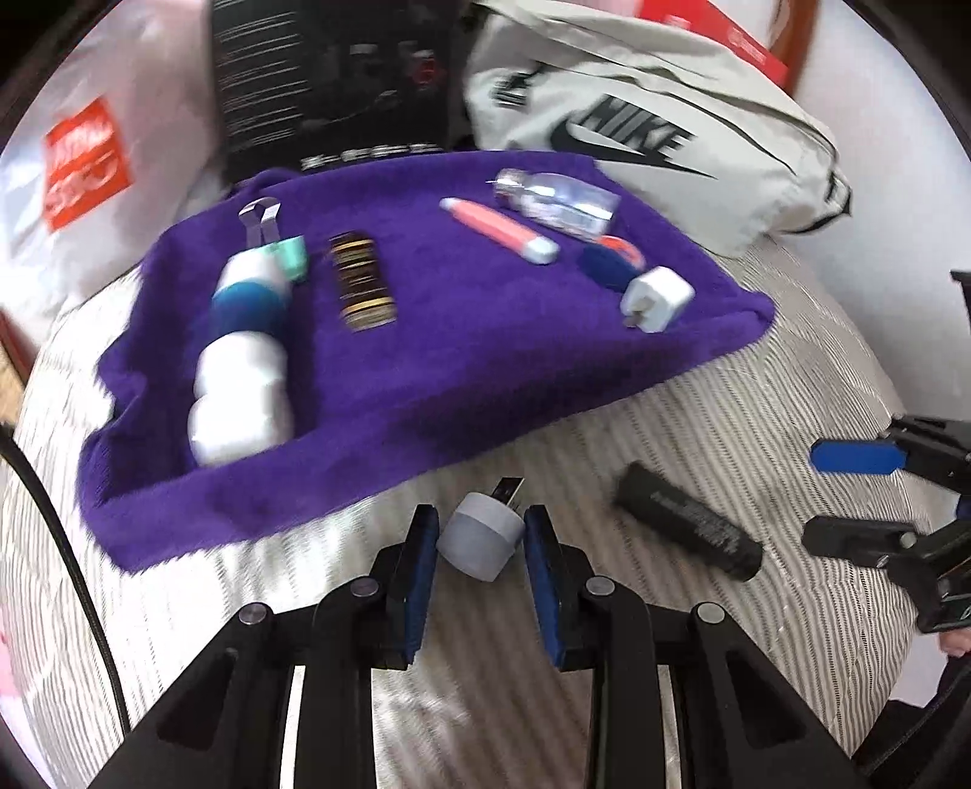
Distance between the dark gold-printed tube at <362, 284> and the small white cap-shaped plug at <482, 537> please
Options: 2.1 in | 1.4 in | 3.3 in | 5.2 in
5.2 in
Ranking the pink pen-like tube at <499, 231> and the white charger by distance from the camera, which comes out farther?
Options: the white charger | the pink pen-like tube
the pink pen-like tube
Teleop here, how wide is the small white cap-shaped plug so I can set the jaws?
0.9 in
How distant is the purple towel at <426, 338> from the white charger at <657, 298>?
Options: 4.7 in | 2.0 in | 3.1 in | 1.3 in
4.7 in
